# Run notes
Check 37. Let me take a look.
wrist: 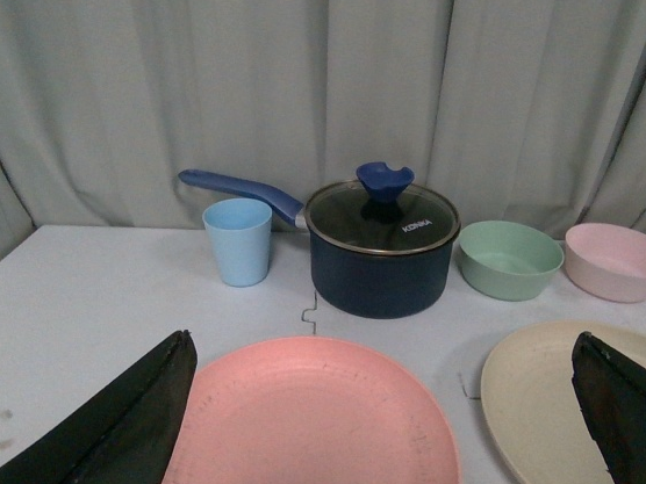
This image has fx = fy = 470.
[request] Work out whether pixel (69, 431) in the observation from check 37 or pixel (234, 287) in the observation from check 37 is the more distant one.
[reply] pixel (234, 287) in the observation from check 37
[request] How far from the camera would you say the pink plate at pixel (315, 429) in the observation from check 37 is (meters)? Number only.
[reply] 0.383
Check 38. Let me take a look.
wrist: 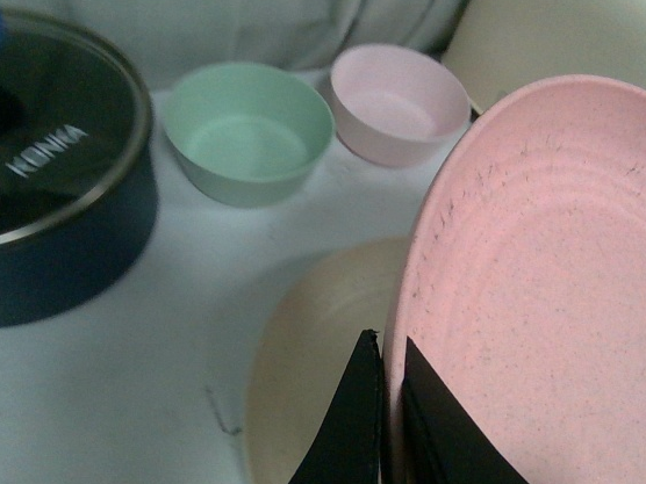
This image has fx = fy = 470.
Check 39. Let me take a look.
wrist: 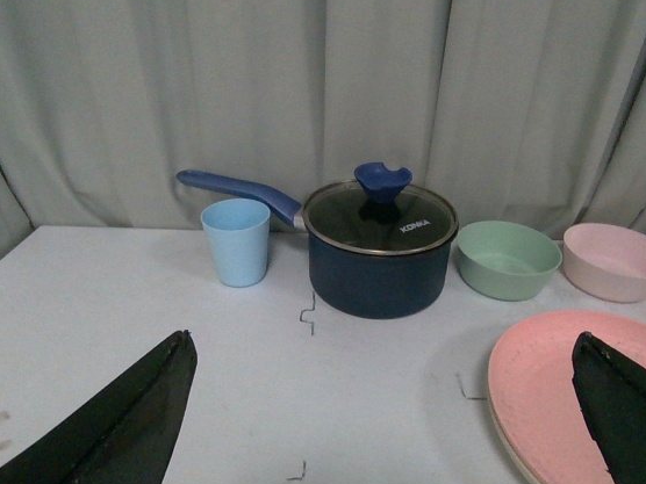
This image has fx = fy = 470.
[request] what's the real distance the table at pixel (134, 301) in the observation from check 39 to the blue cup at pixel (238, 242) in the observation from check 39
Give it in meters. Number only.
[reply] 0.141
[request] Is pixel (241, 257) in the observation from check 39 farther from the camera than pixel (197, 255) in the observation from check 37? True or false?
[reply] false
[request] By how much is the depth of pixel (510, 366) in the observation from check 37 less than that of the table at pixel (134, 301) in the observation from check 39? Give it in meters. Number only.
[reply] 0.111
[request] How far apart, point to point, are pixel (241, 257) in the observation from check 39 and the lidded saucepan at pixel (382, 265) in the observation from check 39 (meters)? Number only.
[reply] 0.163
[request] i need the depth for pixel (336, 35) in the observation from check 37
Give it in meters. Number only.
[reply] 0.476
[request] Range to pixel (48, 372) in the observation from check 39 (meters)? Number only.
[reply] 0.439
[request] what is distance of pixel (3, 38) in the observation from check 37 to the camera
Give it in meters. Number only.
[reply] 0.493
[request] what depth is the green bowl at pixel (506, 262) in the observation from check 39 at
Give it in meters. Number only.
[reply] 0.590
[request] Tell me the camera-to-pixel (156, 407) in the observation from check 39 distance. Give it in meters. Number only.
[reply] 0.084
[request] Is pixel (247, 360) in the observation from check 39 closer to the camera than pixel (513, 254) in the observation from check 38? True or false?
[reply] false
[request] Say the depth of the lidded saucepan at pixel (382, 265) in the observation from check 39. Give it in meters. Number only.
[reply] 0.455
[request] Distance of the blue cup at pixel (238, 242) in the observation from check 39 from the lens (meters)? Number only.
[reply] 0.507
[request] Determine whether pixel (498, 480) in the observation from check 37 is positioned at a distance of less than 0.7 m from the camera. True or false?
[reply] true
